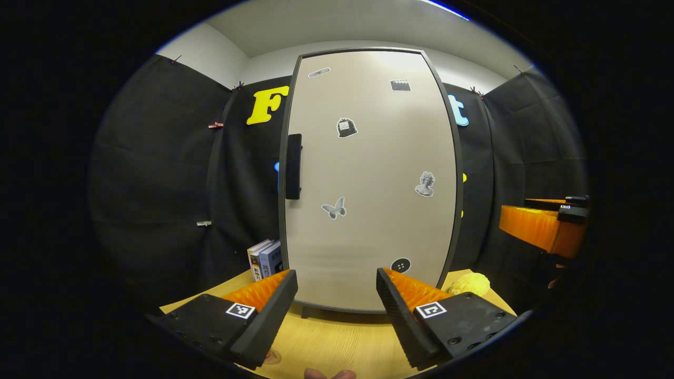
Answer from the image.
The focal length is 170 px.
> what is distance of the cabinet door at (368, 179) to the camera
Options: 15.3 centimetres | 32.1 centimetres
32.1 centimetres
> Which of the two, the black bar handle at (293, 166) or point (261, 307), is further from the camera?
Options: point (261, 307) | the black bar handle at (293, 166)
the black bar handle at (293, 166)
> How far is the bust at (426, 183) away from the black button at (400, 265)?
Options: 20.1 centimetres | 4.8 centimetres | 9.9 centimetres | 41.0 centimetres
20.1 centimetres
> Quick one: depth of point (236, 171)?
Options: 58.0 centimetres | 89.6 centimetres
89.6 centimetres
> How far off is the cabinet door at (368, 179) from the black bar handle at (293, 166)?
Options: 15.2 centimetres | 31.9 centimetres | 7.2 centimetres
15.2 centimetres
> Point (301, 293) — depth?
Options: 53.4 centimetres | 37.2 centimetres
37.2 centimetres
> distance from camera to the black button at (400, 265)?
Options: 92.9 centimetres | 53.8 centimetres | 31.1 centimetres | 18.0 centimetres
31.1 centimetres
